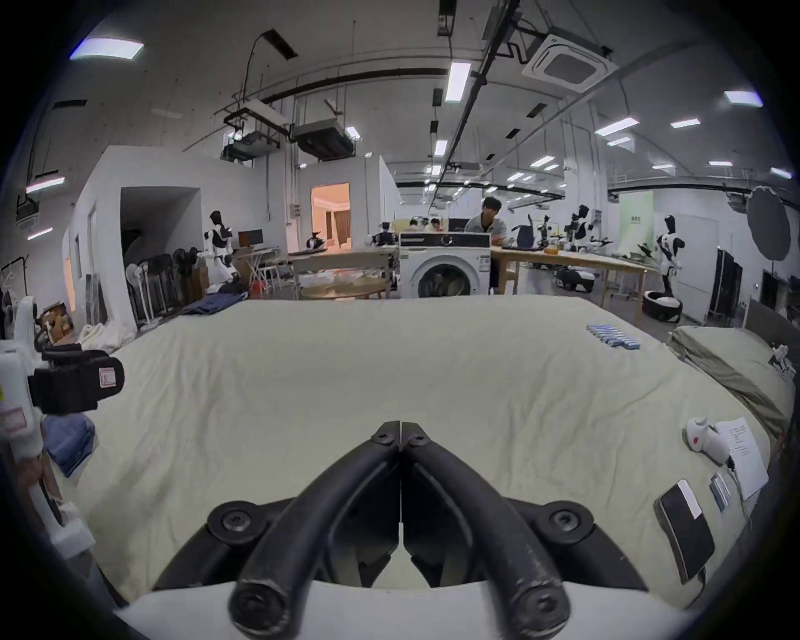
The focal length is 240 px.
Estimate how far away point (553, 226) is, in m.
5.60
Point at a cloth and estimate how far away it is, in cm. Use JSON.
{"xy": [212, 303], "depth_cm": 87.7}
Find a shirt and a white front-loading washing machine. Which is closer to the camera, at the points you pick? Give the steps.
Shirt: at (476, 225), depth: about 238.7 cm
White front-loading washing machine: at (440, 265), depth: about 145.9 cm
Comparison: 145.9 < 238.7
Closer to the camera: white front-loading washing machine
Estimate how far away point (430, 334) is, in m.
0.64
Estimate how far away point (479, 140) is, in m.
6.88
